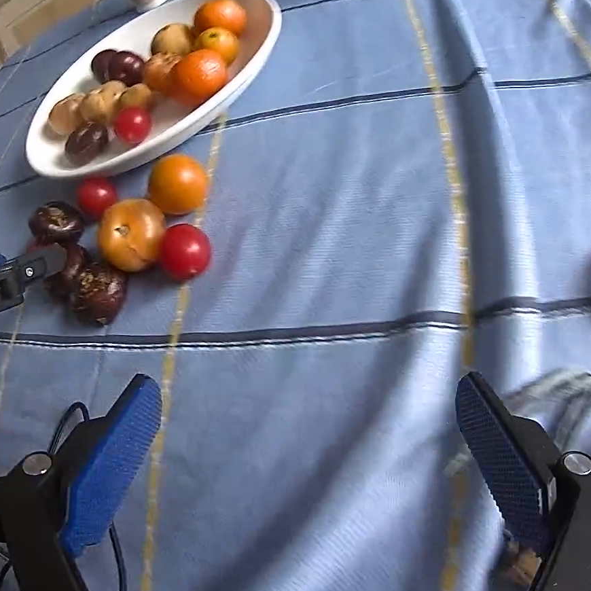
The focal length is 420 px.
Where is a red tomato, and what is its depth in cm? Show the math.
Pixel: (185, 248)
Endpoints: (185, 223), (185, 280)
Span in the image = 280 − 223 = 57 px
Physical span ≈ 3.1 cm
Distance = focal length × physical span ÷ span in the image = 420 × 3.1 ÷ 57 = 22.8 cm
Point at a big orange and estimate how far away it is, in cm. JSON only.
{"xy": [223, 12], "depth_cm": 30.4}
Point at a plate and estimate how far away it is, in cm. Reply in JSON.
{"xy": [181, 126], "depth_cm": 25.1}
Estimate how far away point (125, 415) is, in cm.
9.2
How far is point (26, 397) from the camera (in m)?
0.231
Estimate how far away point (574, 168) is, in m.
0.208
